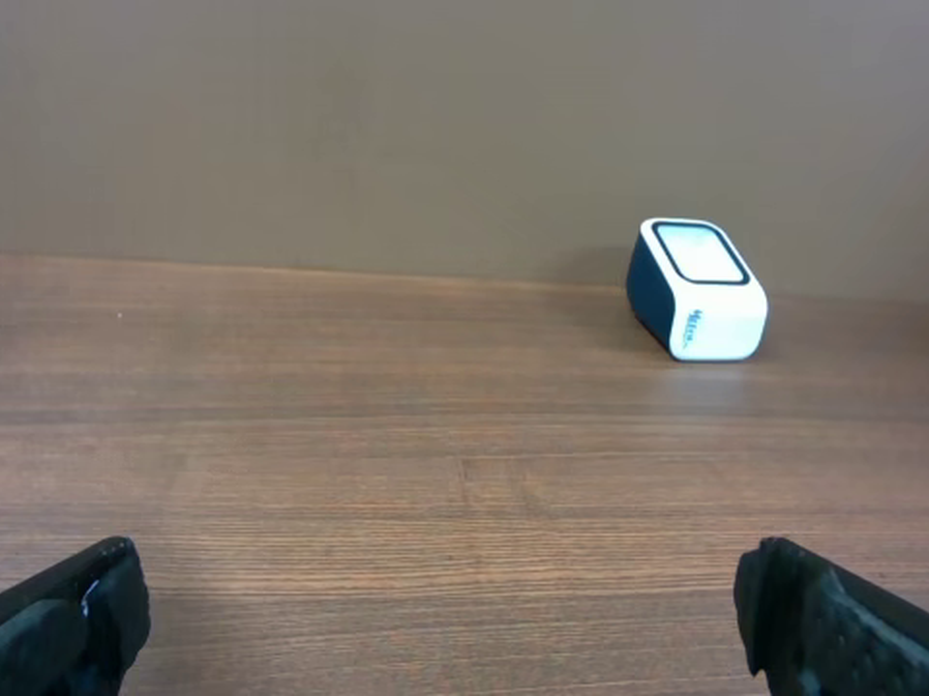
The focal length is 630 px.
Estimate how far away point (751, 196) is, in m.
0.631
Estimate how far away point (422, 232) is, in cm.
60.7
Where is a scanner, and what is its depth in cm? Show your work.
Position in the image: (699, 290)
Endpoints: (626, 290), (763, 290)
Apparent size = 763 - 626 = 137 px
Actual size: about 11.8 cm
Distance = focal length * actual size / apparent size = 630 * 11.8 / 137 = 54.3 cm
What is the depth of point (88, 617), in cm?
8.1
